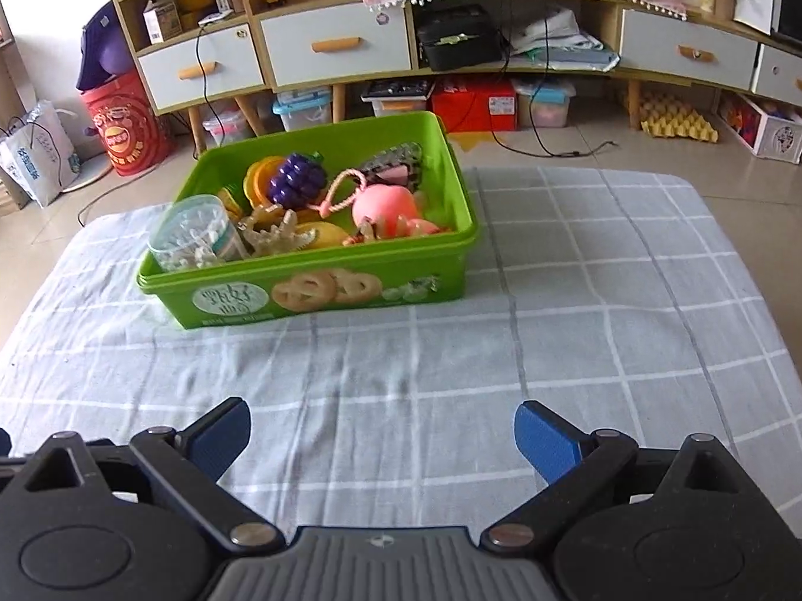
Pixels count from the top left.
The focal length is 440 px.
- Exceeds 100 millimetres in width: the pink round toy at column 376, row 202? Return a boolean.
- false
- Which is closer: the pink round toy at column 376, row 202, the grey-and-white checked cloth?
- the grey-and-white checked cloth
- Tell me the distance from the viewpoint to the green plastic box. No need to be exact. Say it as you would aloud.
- two hundred ninety-eight millimetres
